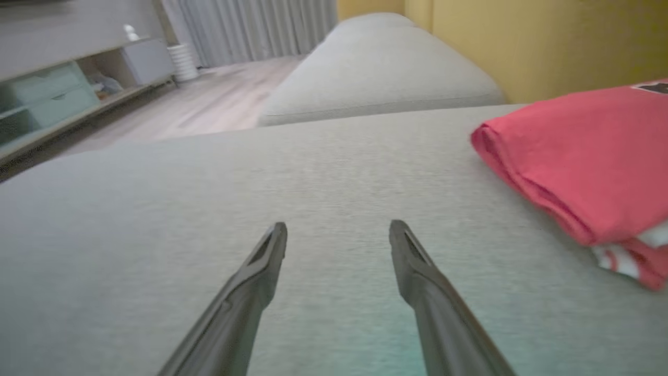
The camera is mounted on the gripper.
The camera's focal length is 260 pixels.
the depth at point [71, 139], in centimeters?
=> Point [71, 139] sits about 184.8 centimeters away.
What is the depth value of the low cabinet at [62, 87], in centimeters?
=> Around 160.0 centimeters.
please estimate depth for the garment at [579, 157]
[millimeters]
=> Maybe 160 millimeters.
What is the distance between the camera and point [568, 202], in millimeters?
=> It's 143 millimeters away.
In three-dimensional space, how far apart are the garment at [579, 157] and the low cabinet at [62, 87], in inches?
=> They're about 100.4 inches apart.
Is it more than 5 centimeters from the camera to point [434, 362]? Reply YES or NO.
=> YES
